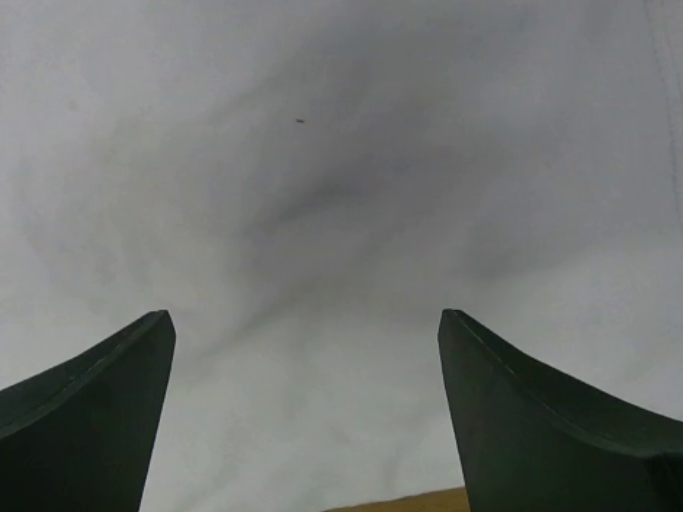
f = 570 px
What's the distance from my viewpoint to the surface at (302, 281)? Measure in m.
0.179 m or so.

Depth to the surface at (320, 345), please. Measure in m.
Somewhere near 0.191 m.

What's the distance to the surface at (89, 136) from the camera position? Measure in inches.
It's 6.3 in away.

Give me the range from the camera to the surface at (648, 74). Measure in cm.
Somewhere near 14.1 cm.

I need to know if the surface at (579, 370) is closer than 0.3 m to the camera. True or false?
true

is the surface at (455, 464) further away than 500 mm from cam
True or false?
false

